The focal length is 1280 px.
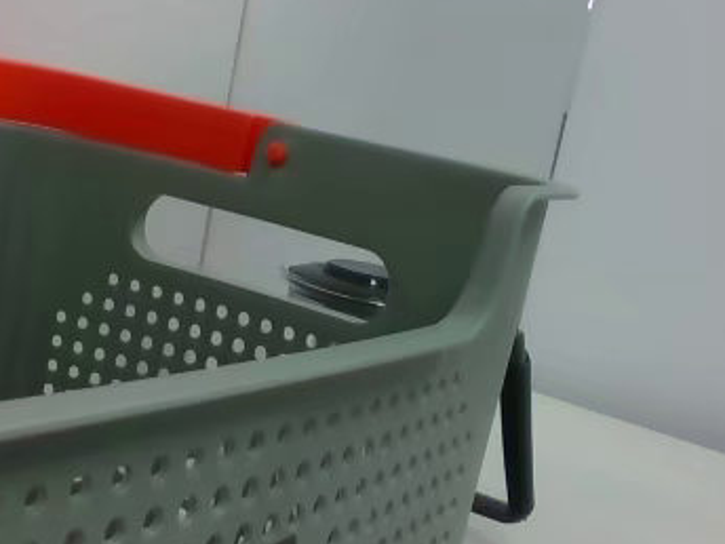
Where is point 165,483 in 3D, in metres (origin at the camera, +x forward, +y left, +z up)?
(0.235, 0.036, -0.039)

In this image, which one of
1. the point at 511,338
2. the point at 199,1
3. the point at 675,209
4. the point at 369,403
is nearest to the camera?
the point at 369,403

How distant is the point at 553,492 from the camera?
737mm

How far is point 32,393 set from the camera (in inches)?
19.91

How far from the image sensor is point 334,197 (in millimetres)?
450

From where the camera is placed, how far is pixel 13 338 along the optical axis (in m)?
0.504

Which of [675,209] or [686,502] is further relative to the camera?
[675,209]

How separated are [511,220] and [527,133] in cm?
61.3

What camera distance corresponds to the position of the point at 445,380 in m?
0.343

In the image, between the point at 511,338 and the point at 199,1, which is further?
the point at 199,1

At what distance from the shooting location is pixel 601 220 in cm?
97.1

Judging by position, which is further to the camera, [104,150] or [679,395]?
[679,395]

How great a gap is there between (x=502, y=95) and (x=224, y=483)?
674 millimetres

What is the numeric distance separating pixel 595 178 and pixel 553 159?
0.116 ft

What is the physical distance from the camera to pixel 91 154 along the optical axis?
49.4 centimetres

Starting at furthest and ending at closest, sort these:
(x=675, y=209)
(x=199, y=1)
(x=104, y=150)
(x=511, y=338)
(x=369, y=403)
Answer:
(x=675, y=209), (x=199, y=1), (x=104, y=150), (x=511, y=338), (x=369, y=403)

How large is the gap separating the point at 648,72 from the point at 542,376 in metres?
0.241

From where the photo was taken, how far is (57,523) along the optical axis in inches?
8.39

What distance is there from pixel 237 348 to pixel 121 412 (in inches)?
10.46

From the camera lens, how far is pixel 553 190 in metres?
0.367

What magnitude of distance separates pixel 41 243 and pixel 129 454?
0.294 m

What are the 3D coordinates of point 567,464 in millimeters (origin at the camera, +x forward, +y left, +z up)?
(797, -126, -119)

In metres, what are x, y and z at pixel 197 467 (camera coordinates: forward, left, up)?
(0.242, 0.031, -0.037)
